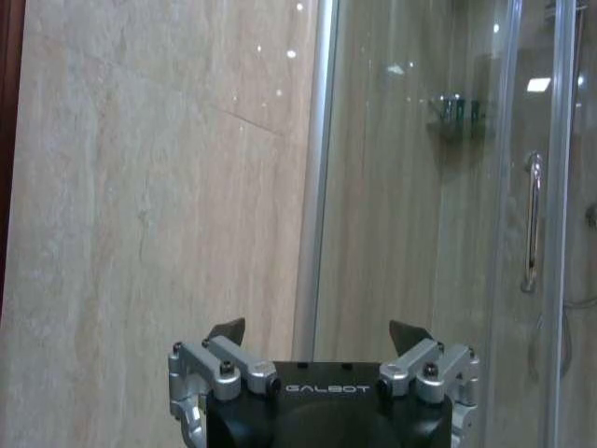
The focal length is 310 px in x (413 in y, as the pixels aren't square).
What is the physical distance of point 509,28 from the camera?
0.457 meters

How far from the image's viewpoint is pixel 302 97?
0.663 m

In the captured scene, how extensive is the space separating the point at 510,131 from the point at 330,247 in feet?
1.209

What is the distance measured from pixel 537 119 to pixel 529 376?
0.914 ft

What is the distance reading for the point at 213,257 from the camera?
0.529 metres

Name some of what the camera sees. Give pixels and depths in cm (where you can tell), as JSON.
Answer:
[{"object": "tiled wall", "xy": [159, 187], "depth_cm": 46.3}, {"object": "glass shower door", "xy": [532, 225]}]

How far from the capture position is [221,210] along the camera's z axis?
0.537 m

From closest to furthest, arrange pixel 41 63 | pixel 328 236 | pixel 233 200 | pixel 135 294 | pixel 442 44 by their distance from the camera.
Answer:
1. pixel 41 63
2. pixel 135 294
3. pixel 233 200
4. pixel 328 236
5. pixel 442 44

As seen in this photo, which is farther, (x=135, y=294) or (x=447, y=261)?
(x=447, y=261)

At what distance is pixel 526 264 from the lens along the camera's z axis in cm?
43.0

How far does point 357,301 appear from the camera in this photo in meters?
0.727

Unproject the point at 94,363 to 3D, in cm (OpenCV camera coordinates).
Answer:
(-28.4, 13.9, 41.5)

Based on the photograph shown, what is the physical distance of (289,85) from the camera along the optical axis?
2.086 feet

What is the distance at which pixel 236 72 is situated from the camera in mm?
548

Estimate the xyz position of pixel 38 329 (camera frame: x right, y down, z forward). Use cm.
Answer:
(-32.4, 9.3, 37.3)

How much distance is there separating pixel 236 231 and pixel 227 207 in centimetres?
3.9

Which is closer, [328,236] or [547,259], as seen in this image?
[547,259]

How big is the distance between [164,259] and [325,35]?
1.607 feet
